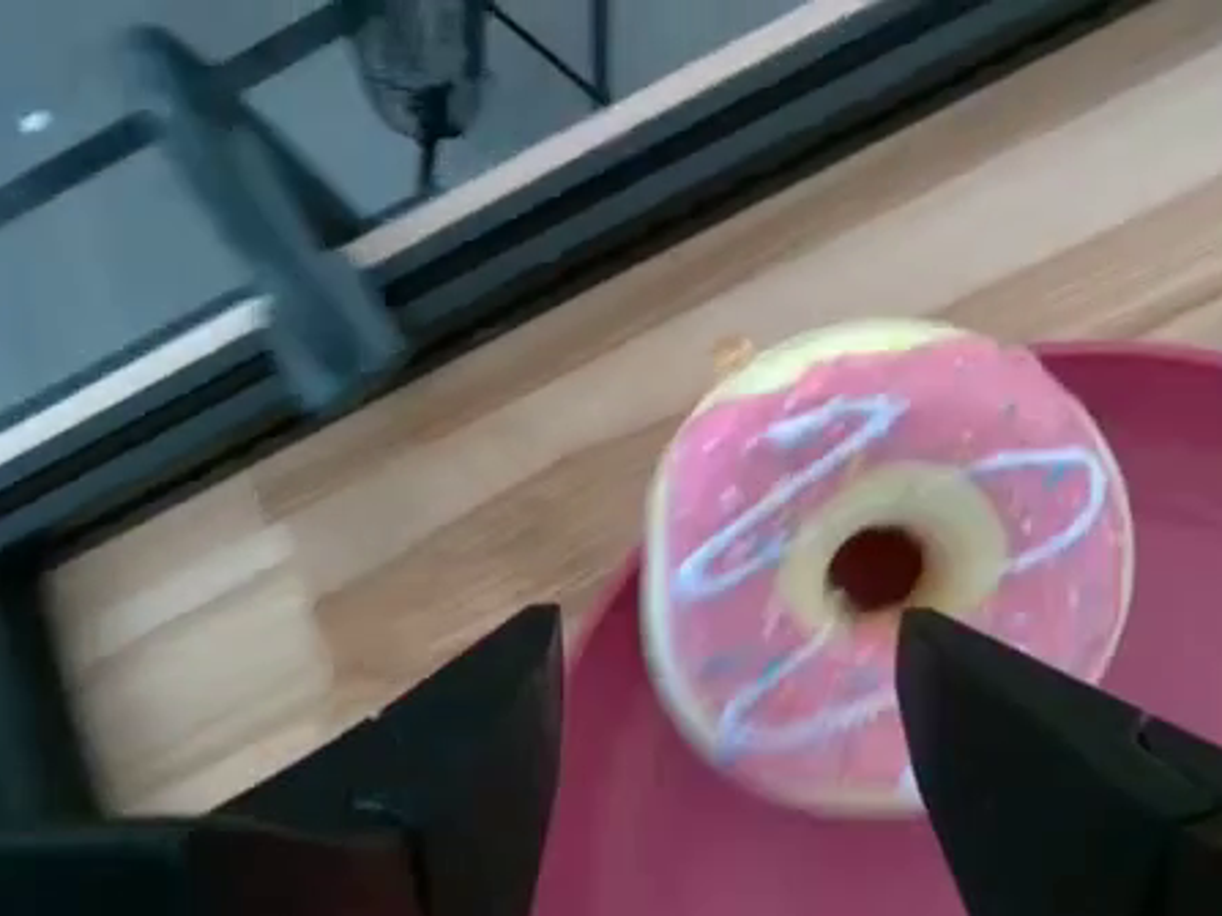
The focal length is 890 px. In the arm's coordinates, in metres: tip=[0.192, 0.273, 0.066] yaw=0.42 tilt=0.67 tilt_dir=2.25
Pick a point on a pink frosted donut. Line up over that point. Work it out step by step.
Pink frosted donut: pixel (881, 559)
Where the gripper would land: (758, 677)
Offset right in the image ≈ 0.021 m
Offset up in the image ≈ 0.019 m
Image right, in the arm's axes = (cos(yaw), sin(yaw)) = (cos(0.42), sin(0.42)) = (0.913, 0.408)
Image up, in the arm's axes = (-sin(yaw), cos(yaw)) = (-0.408, 0.913)
Move = offset right × image right + offset up × image up = 0.021 × (0.913, 0.408) + 0.019 × (-0.408, 0.913) = (0.011, 0.026) m
Goal = tip + move = (0.192, 0.273) + (0.011, 0.026) = (0.203, 0.299) m
Length of the move = √(0.011² + 0.026²) = 0.028 m
Lined up to begin with (within 0.02 m)? 0.028 ≥ 0.02, so no
